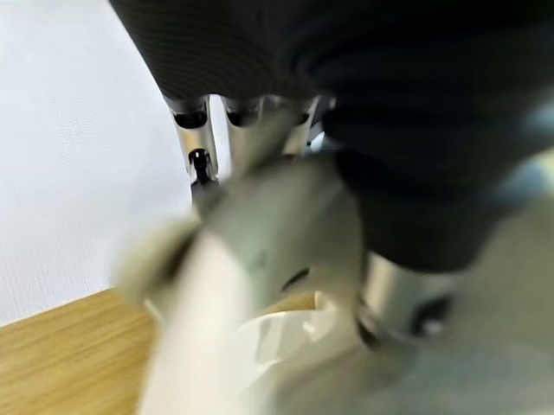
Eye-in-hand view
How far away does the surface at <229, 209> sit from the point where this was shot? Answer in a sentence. Its depth is about 8.4 cm.
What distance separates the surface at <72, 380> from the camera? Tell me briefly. Close to 9.9 cm.
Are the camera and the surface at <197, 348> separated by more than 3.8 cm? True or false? true
